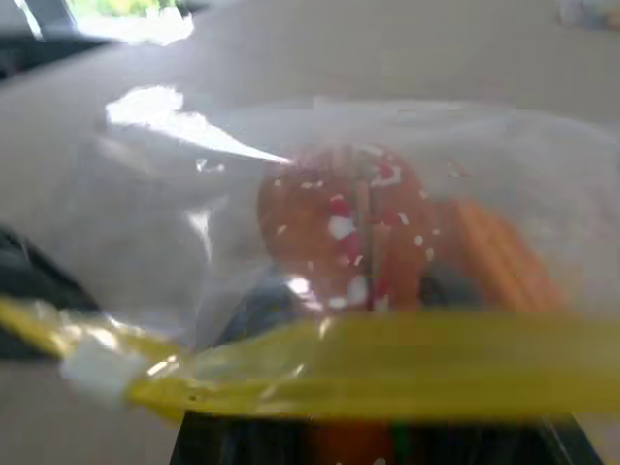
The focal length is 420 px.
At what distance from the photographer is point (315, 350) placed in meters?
0.060

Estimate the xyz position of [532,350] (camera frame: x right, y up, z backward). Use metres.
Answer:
(0.030, -0.016, -0.057)

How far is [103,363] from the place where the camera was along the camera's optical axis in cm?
7.0

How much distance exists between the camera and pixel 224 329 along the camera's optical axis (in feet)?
0.247

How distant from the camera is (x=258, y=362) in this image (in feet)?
0.201

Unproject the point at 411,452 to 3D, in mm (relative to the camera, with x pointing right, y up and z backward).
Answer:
(16, -35, -66)

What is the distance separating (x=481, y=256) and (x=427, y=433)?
2.63 inches

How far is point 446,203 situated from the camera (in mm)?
137

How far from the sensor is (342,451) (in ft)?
0.216

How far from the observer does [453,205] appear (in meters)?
0.136

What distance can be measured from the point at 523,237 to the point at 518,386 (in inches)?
4.59

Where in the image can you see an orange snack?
(355,458)

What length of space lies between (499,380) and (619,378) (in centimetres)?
1.4

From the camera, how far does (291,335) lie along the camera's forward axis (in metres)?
0.062
